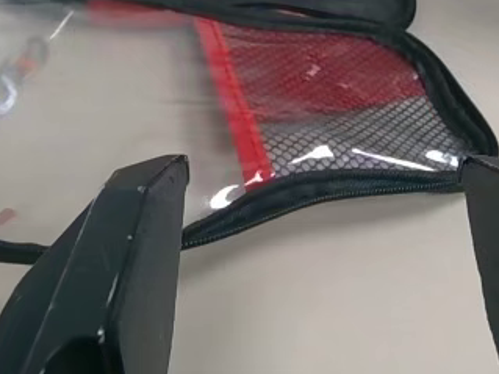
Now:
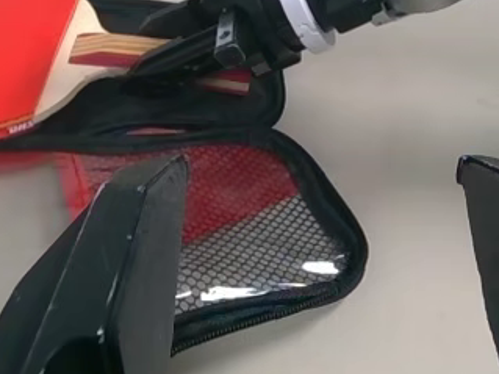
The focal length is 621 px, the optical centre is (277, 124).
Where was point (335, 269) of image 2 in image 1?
[460, 163]
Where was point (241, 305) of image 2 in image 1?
[375, 175]
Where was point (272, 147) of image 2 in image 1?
[402, 49]
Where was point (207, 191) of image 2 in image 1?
[340, 75]
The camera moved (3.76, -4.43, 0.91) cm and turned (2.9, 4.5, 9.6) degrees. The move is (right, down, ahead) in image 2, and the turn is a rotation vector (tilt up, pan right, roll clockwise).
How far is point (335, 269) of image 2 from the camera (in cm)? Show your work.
Match in image 1: (460, 163)
Lens distortion: small
Corrected for the turn = (460, 163) rotated by (-2.9, -4.5, -9.6) degrees = (415, 167)
Shift in y = 167 − 269 = -102 px
Pixels from centre = 167 − 124 = 43 px
Depth = (focal length × move down − pixels from centre × move ahead) / shift = (621 × (-4.43) − 43 × 0.91) / (-102) = (-2751.03 − 39.13) / (-102) = -2790.16 / (-102) = 27.4 cm
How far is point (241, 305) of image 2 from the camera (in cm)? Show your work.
Match in image 1: (375, 175)
Lens distortion: small
Corrected for the turn = (375, 175) rotated by (-2.9, -4.5, -9.6) degrees = (336, 193)
Shift in y = 193 − 305 = -112 px
Pixels from centre = 193 − 124 = 69 px
Depth = (focal length × move down − pixels from centre × move ahead) / shift = (621 × (-4.43) − 69 × 0.91) / (-112) = (-2751.03 − 62.79) / (-112) = -2813.82 / (-112) = 25.1 cm
